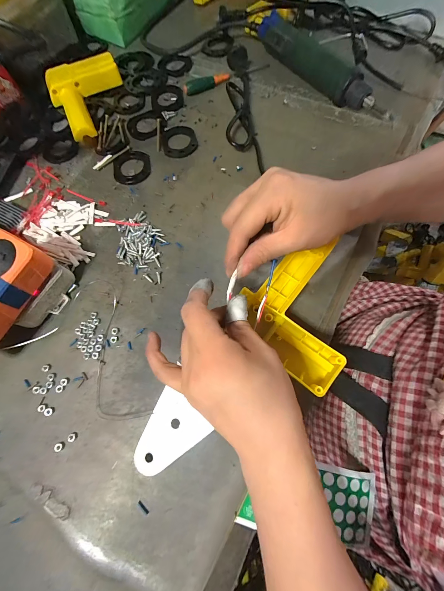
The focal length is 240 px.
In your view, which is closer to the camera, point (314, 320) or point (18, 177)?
point (314, 320)

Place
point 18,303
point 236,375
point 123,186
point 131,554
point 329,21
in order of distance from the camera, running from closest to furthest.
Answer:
point 236,375
point 131,554
point 18,303
point 123,186
point 329,21

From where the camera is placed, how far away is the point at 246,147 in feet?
1.130

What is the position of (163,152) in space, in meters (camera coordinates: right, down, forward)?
(-0.084, -0.207, 0.353)

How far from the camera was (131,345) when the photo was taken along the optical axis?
0.262 meters

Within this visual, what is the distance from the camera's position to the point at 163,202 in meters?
0.325

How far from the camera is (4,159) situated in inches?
13.71

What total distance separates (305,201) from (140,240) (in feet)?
0.673

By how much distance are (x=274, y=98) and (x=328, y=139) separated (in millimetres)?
113

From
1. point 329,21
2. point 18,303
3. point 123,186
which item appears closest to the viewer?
point 18,303

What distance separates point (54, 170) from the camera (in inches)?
13.97

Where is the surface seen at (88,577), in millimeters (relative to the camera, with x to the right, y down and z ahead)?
(-108, 229, 198)

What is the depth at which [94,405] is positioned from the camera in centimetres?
24.5

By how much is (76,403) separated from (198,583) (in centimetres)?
18.4

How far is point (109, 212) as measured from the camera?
1.054 feet

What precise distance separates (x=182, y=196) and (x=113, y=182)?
101 mm

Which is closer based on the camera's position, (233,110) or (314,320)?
(314,320)

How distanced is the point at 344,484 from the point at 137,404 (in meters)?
0.205

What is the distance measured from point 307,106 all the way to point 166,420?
18.32 inches

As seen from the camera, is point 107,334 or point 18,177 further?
point 18,177

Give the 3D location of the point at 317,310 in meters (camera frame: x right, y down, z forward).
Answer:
(0.104, 0.017, 0.265)

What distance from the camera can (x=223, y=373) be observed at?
0.483 feet

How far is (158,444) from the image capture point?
8.56 inches
